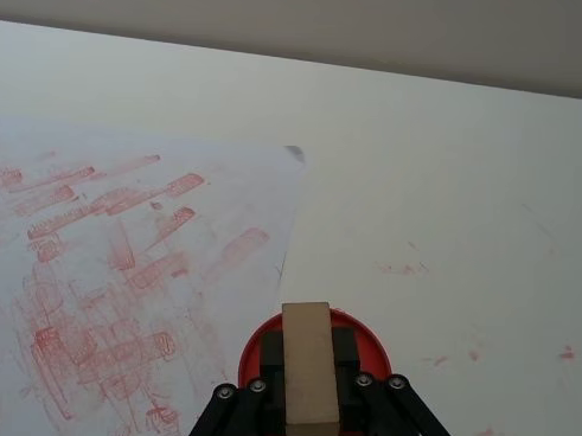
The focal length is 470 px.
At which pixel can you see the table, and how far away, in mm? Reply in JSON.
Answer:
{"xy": [510, 295], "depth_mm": 236}

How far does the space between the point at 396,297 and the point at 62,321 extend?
161 mm

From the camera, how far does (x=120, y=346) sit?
0.696ft

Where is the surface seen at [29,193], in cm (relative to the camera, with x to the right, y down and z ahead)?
(-14.9, -1.4, 26.6)

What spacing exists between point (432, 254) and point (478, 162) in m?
0.083

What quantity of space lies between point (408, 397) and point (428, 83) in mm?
275

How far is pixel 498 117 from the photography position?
0.327 m

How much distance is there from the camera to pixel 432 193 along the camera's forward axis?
0.910 feet

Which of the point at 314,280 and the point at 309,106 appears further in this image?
the point at 309,106

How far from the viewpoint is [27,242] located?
24.5 cm

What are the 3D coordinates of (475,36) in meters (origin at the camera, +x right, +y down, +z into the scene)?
(0.140, -0.138, 0.350)

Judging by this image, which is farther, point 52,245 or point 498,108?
point 498,108

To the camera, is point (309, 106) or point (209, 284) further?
point (309, 106)

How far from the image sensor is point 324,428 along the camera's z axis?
0.459 feet

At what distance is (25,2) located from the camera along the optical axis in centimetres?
39.1

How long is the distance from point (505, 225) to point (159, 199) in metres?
0.198

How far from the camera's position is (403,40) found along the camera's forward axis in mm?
362

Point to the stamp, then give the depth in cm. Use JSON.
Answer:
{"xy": [308, 393], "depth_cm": 14.5}

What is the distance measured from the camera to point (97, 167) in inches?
11.06
